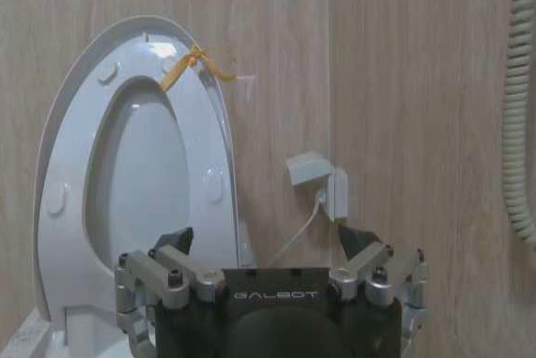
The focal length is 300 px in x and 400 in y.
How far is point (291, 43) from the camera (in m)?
0.92
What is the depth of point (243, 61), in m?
0.92
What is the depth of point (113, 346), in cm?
61.3
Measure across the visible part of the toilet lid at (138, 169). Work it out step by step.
Actual size ≈ 36.4 cm
Edge pixels: (36, 177), (231, 162)
Size in pixels = √((231 - 36)² + (177 - 162)²) = 196 px
